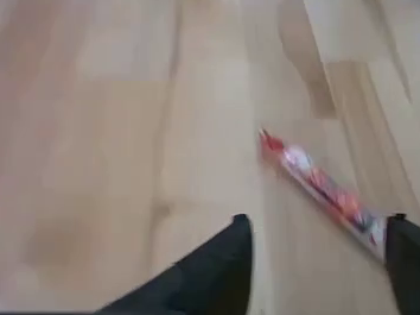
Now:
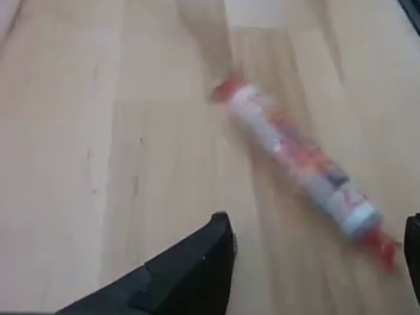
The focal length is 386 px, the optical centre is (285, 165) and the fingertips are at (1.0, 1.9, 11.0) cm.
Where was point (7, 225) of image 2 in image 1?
[205, 196]
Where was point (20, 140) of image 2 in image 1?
[199, 142]
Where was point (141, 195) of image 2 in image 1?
[282, 179]
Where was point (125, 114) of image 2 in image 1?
[261, 127]
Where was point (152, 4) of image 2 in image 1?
[263, 41]
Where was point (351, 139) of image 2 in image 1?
out of view
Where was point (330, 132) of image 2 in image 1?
[404, 141]
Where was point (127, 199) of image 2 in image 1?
[274, 181]
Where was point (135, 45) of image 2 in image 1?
[258, 75]
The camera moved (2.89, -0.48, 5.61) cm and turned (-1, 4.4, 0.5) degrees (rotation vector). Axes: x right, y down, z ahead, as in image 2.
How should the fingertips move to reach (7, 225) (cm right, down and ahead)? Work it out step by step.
In image 1: (205, 196)
Lens distortion: small
With the camera's turn undone = (205, 196) rotated by (1, -4.4, -0.5) degrees = (174, 191)
Parallax in x = 174 - 7 = 167 px
Pixels from centre = 174 - 285 = -111 px
Depth = (focal length * move right - pixels from centre * move ahead) / parallax = (386 * 2.89 - (-111) * 5.61) / 167 = (1115.54 - (-622.71)) / 167 = 1738.25 / 167 = 10.4 cm
Right of the camera = (x - centre x) * depth / focal length = (7 - 285) * 10.4 / 386 = -7.5 cm
Down from the camera = (y - centre y) * depth / focal length = (225 - 165) * 10.4 / 386 = 1.6 cm
From the fingertips = (right, down, depth) - fingertips = (-7.5, 1.6, 10.4) - (1.0, 1.9, 11.0) = (-8.5, -0.3, -0.6) cm
Between the fingers? no
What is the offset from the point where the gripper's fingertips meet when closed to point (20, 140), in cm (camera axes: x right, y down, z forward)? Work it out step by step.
In image 1: (199, 142)
Lens distortion: small
With the camera's turn undone = (199, 142) rotated by (1, -4.4, -0.5) degrees = (167, 136)
Parallax in x = 167 - 20 = 147 px
Pixels from centre = 167 - 285 = -118 px
Depth = (focal length * move right - pixels from centre * move ahead) / parallax = (386 * 2.89 - (-118) * 5.61) / 147 = (1115.54 - (-661.98)) / 147 = 1777.52 / 147 = 12.1 cm
Right of the camera = (x - centre x) * depth / focal length = (20 - 285) * 12.1 / 386 = -8.3 cm
Down from the camera = (y - centre y) * depth / focal length = (140 - 165) * 12.1 / 386 = -0.8 cm
From the fingertips = (right, down, depth) - fingertips = (-8.3, -0.8, 12.1) - (1.0, 1.9, 11.0) = (-9.3, -2.7, 1.1) cm
Between the fingers? no
